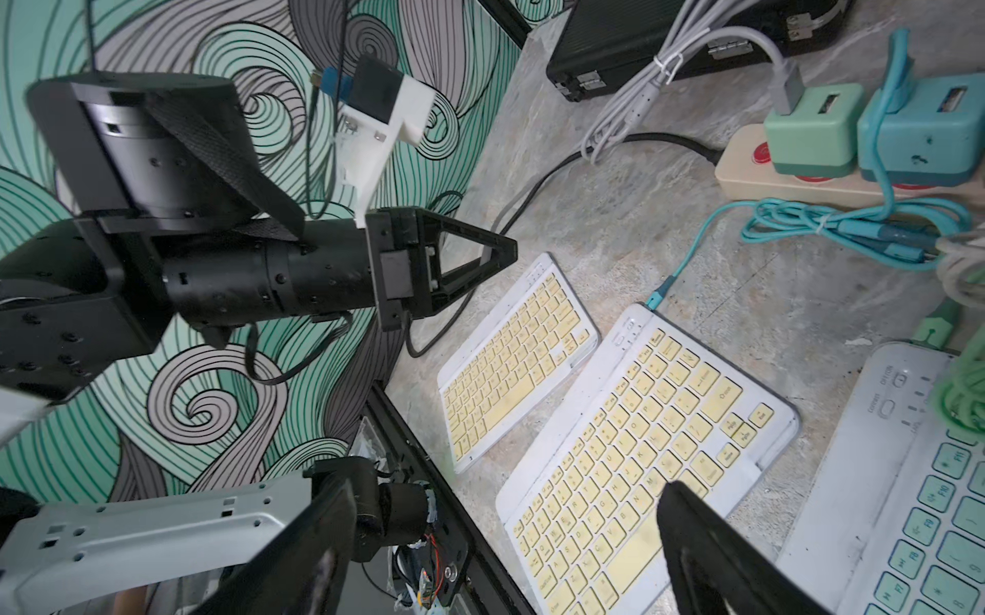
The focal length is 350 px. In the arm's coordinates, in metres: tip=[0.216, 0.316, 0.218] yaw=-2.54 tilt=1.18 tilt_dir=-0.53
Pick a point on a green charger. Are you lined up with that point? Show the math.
Green charger: at (812, 139)
Going straight down, the gripper lands at: (742, 513)
Offset right in the picture ≈ 0.109 m
Offset up in the picture ≈ 0.176 m
Picture right, in the arm's axes = (cos(yaw), sin(yaw)) = (cos(-2.54), sin(-2.54)) = (-0.824, -0.566)
Picture up, in the arm's axes = (-sin(yaw), cos(yaw)) = (0.566, -0.824)
Move = offset right · picture right + offset up · picture up = 0.109 · (-0.824, -0.566) + 0.176 · (0.566, -0.824) = (0.010, -0.207) m
Target = tip + move = (0.216, 0.316) + (0.010, -0.207) = (0.226, 0.109) m
Distance to move = √(0.010² + (-0.207)²) = 0.207 m
Lined up (within 0.02 m)? 0.207 ≥ 0.02, so no
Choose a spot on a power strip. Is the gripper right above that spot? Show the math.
Power strip: at (747, 176)
Going straight down, the gripper lands at: (742, 513)
Offset right in the picture ≈ 0.074 m
Offset up in the picture ≈ 0.207 m
Picture right, in the arm's axes = (cos(yaw), sin(yaw)) = (cos(-2.54), sin(-2.54)) = (-0.824, -0.566)
Picture up, in the arm's axes = (-sin(yaw), cos(yaw)) = (0.566, -0.824)
Move = offset right · picture right + offset up · picture up = 0.074 · (-0.824, -0.566) + 0.207 · (0.566, -0.824) = (0.056, -0.212) m
Target = tip + move = (0.216, 0.316) + (0.056, -0.212) = (0.272, 0.104) m
Distance to move = √(0.056² + (-0.212)²) = 0.219 m
Lined up (within 0.02 m)? 0.219 ≥ 0.02, so no
